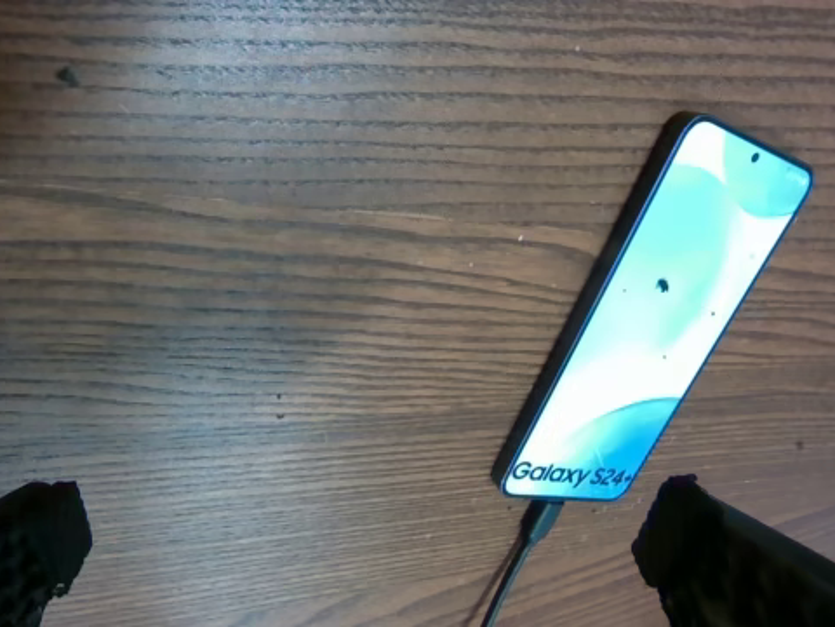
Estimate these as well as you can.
left or right from the fingertips to the phone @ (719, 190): Right
Image vertical correction to aim the jaws at the phone: Up
fingertip plane to the phone: 12.6cm
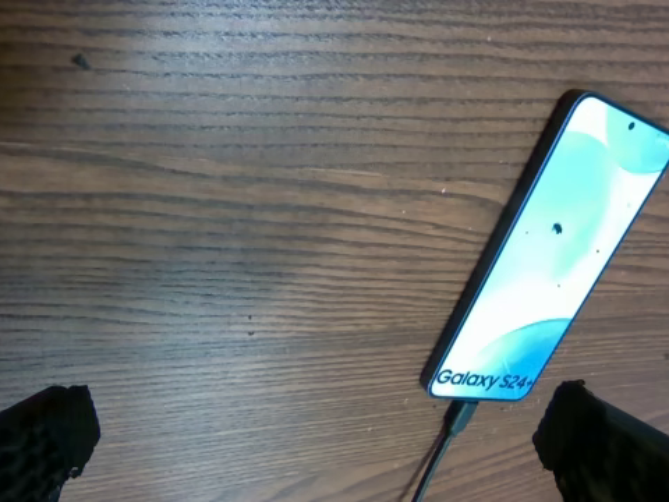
left or right from the fingertips to the phone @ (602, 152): Right
Image vertical correction to aim the jaws at the phone: Up
fingertip plane to the phone: 12.6cm
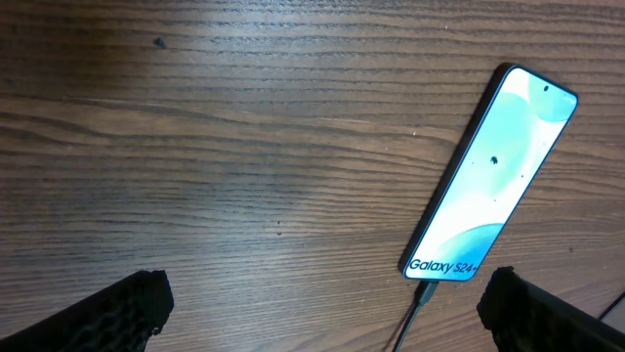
left or right from the fingertips to the phone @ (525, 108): Right
Image vertical correction to aim the jaws at the phone: Up
fingertip plane to the phone: 12.6cm
